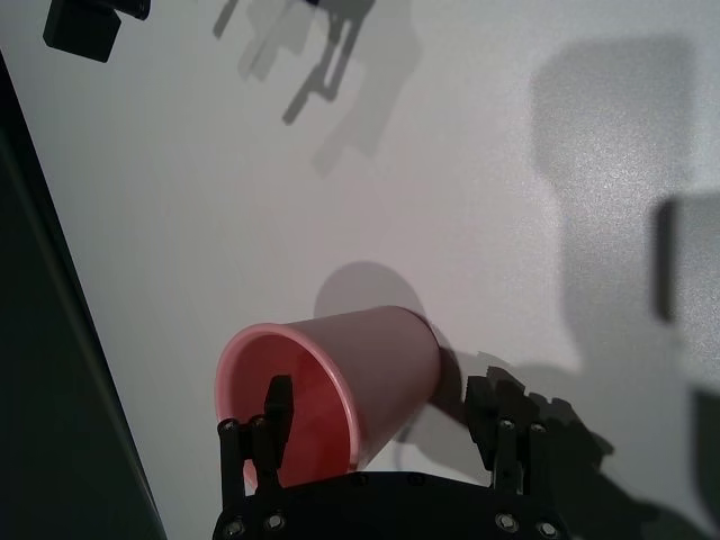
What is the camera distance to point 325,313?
0.801 ft

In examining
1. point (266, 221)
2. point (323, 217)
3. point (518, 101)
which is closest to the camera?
point (518, 101)

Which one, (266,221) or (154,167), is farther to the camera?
(154,167)

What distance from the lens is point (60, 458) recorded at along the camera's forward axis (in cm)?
72.3

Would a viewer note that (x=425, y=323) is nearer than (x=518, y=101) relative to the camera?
No

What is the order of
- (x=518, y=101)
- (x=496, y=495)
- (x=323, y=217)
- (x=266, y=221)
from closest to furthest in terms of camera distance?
(x=496, y=495), (x=518, y=101), (x=323, y=217), (x=266, y=221)

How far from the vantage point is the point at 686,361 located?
5.99 inches

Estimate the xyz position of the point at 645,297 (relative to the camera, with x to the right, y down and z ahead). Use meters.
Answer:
(0.104, 0.010, 0.157)

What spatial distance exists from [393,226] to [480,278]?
4.9cm

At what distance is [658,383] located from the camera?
0.157 meters

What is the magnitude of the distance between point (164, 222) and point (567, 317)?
0.275m

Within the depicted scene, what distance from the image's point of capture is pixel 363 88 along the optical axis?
0.216 metres

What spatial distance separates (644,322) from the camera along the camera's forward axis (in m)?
0.158

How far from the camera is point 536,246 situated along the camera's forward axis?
17.7 cm

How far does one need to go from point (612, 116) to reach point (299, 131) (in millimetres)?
151

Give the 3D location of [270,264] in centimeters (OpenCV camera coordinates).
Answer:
(-5.1, -0.3, 26.5)

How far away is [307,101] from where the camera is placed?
237 mm

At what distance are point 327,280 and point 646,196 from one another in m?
0.150

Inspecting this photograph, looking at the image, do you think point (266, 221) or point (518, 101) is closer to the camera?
point (518, 101)

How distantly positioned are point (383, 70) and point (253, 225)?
0.118 metres

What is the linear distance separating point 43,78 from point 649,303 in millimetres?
517

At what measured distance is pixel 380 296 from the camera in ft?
0.730

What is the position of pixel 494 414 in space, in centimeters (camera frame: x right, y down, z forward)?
(4.8, 5.0, 15.2)
